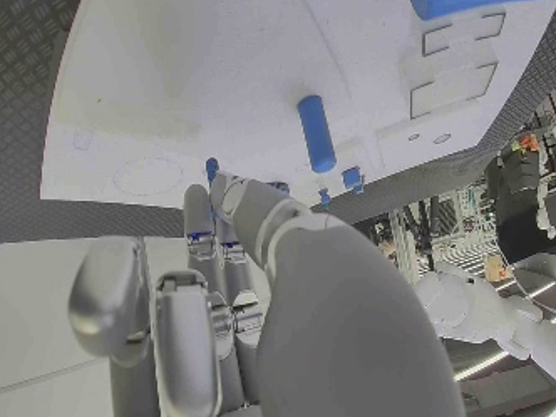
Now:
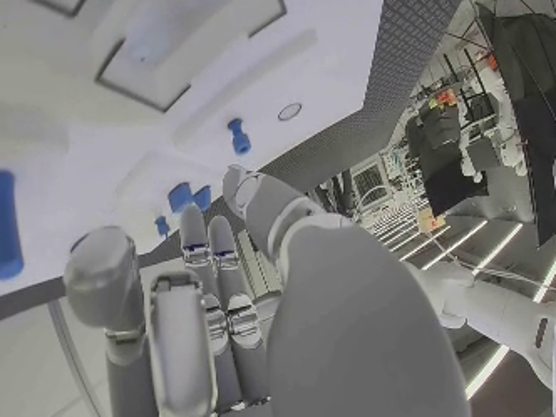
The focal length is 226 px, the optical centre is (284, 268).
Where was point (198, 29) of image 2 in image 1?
[445, 74]
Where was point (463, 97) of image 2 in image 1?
[544, 144]
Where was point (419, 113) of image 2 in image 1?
[501, 153]
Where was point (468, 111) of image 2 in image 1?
[548, 159]
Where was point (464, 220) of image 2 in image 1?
[532, 277]
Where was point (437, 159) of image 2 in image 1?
[514, 206]
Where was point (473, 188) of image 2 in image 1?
[545, 243]
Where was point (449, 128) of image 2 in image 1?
[529, 174]
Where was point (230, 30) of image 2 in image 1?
[455, 81]
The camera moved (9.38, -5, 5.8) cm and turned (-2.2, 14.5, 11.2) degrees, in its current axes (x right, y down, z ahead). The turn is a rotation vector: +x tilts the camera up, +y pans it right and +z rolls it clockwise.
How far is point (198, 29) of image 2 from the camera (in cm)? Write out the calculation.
Same point in image 1: (445, 74)
Lens distortion: too large to triangulate
Estimated depth ≈ 6.9 cm
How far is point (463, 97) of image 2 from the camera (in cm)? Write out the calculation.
Same point in image 1: (544, 144)
Lens distortion: too large to triangulate
Estimated depth ≈ 140.3 cm
